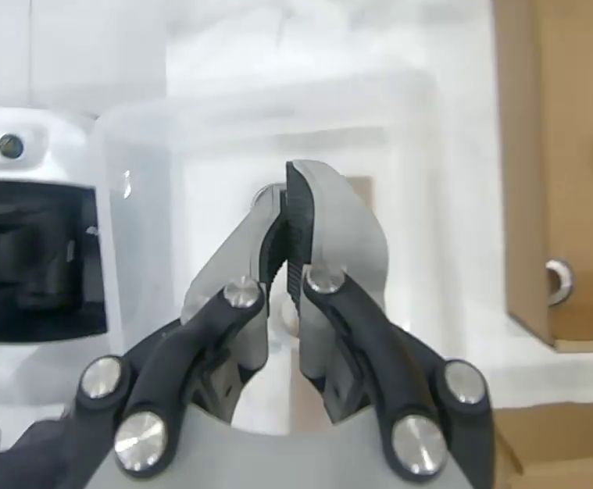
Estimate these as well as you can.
Which has the larger distance to the camera, the point at (188, 388) or the point at (574, 363)?
the point at (574, 363)

depth of the point at (43, 329)
Roughly is fine.
711 mm

is the point at (559, 94) closer than 110 mm to the camera
Yes or no?
no

camera distance: the point at (86, 272) less than the point at (579, 462)? Yes or no?
no

The point at (340, 286) and the point at (574, 363): distance? Roughly is fine.
301 mm

How far does the point at (340, 286) lie from the point of view of this shot? Roughly is fine.
88 mm

The point at (559, 94) to the point at (86, 272), how far? Roughly is fine.
848 mm

